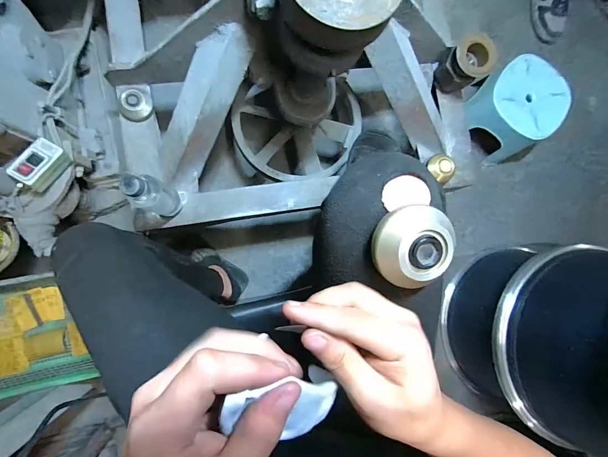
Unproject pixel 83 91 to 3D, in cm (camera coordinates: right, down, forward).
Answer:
(-50.1, -31.0, 70.4)

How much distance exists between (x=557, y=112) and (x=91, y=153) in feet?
3.83

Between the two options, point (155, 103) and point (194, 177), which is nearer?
point (194, 177)

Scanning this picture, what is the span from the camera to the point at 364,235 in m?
0.25

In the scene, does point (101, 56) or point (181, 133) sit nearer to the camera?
point (181, 133)

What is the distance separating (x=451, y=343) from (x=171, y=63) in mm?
1020

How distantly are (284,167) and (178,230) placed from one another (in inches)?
14.19

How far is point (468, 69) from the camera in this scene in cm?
63.4

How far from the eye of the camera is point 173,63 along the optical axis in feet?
1.88

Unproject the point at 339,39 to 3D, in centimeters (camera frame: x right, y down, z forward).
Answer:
(4.5, -23.8, 39.2)

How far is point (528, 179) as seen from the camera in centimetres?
100.7

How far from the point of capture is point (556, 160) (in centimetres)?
101.8

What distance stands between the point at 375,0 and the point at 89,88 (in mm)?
681

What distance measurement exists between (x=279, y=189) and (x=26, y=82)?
0.48 m

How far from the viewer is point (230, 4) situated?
1.525 feet

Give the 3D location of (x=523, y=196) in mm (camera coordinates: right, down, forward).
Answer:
(707, -104, 999)

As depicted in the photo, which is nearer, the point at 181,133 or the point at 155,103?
the point at 181,133

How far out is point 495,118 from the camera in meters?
0.85

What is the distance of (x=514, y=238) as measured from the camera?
97.1 cm

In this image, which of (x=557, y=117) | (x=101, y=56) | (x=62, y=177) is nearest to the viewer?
(x=62, y=177)

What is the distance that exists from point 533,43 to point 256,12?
1.07m

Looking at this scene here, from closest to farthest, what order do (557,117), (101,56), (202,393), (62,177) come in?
(202,393) < (62,177) < (101,56) < (557,117)

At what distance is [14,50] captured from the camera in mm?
520
